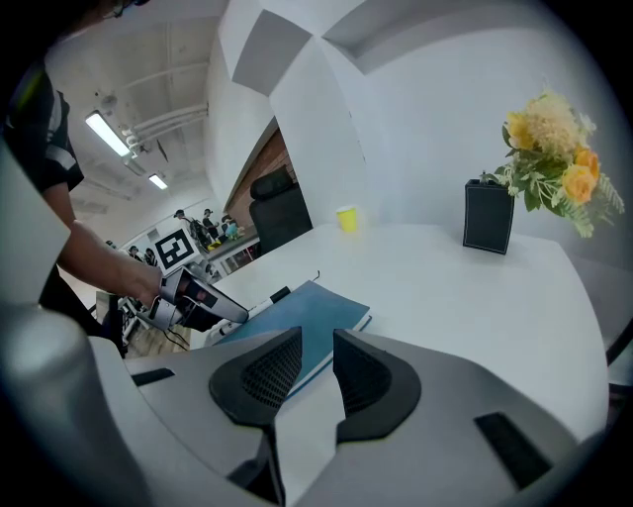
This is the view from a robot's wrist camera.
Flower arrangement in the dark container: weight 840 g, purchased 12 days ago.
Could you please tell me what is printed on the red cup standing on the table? The cup on the table is yellow rather than red, and no print can be made out on it.
What depth would a depth sensor at the camera report for the notebook @ (297, 318)? 8.1 inches
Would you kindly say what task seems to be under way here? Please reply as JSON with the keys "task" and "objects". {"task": "handling a flat item on a table with hand-held grippers", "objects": ["flat blue item", "pen-like item"]}
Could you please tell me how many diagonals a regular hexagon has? A regular hexagon has nine diagonals.
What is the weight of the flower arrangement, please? 840 g
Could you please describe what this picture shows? A wide-angle view past dark gripper fingers shows a white table with a flat blue item, a small cup and a flower arrangement, while a person reaches in from the left with a device on their hand.
